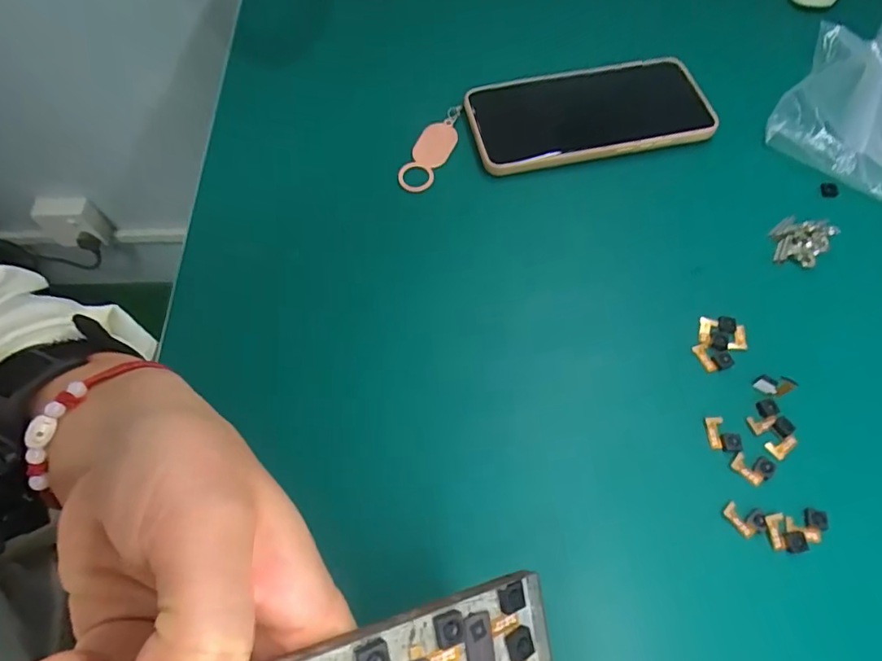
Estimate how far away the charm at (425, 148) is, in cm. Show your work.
Opposite edges: (460, 104), (406, 191)
Real span ~ 6.9 cm
Span in the image = sqrt((460 - 406)**2 + (191 - 104)**2) = 102 px
Focal length ~ 530 px
Depth = focal length * real span / span in the image = 530 * 6.9 / 102 = 35.9 cm
